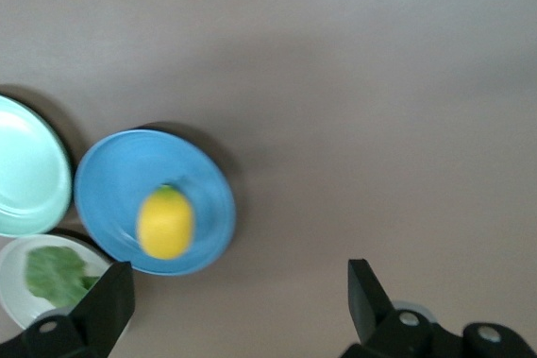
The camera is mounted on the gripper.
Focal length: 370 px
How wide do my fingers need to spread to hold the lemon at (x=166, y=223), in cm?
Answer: Approximately 6.5 cm.
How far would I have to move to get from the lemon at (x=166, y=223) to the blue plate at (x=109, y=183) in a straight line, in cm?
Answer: roughly 10.8 cm
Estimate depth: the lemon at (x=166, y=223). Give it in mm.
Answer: Maybe 417 mm.
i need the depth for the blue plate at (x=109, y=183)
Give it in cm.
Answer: The depth is 46.7 cm.
